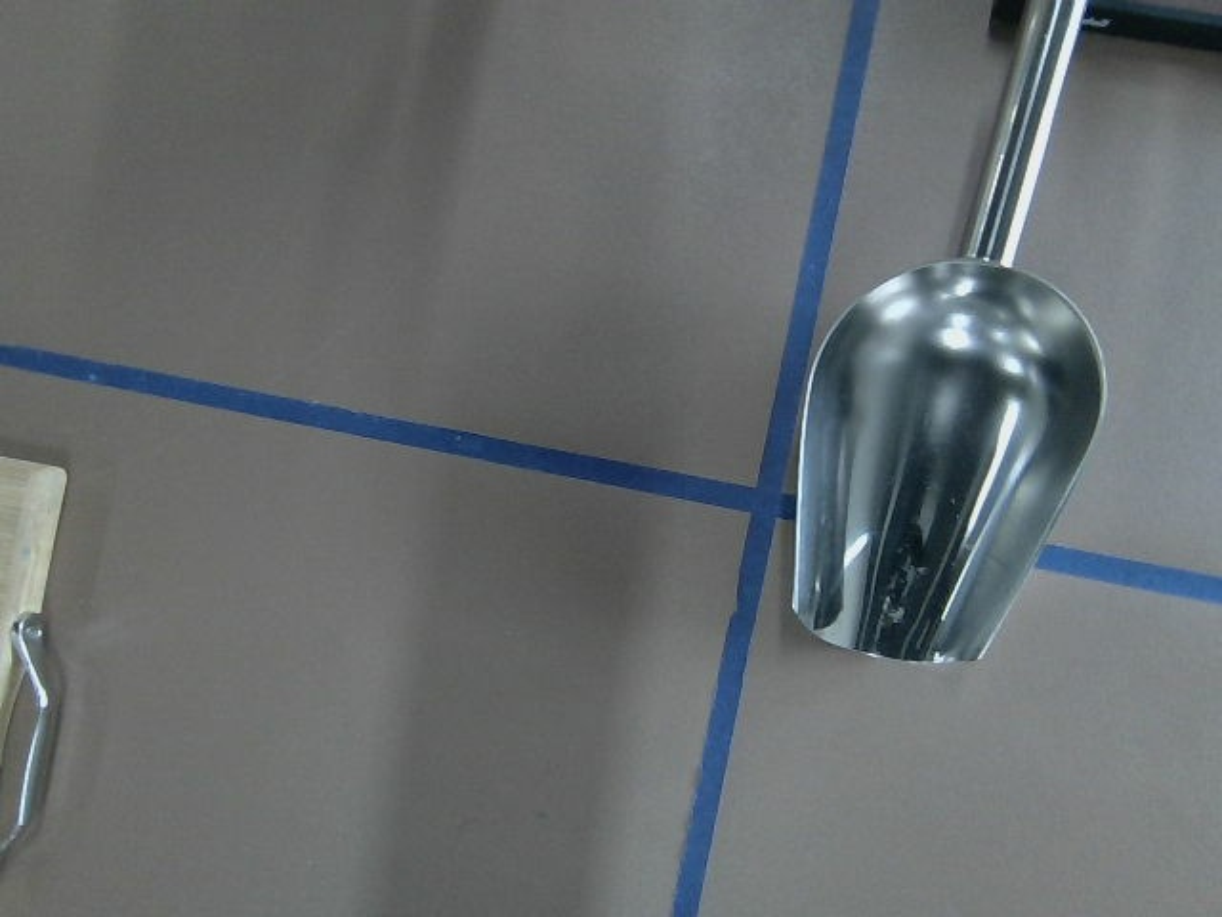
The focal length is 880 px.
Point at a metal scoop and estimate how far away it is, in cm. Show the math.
Position in the image: (946, 461)
Opposite edges: (876, 288), (1102, 381)
Size in pixels = √((1102 - 876)² + (381 - 288)²) = 244 px
Real size ≈ 8.0 cm
Distance = focal length × real size / size in pixels = 880 × 8.0 / 244 = 28.9 cm
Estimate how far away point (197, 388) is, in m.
0.371
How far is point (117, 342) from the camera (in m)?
0.376
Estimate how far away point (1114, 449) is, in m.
0.334
